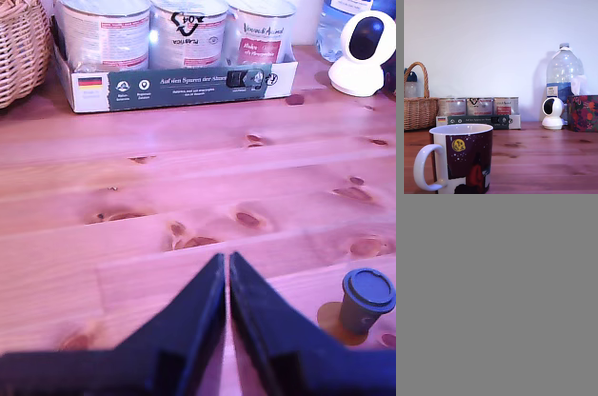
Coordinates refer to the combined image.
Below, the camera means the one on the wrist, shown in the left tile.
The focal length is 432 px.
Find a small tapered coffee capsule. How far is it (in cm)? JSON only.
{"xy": [366, 301], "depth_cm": 29.5}
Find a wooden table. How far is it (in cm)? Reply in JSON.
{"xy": [186, 177], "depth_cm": 44.6}
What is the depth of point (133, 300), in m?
0.320
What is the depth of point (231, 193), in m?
0.434
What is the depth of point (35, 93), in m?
0.547
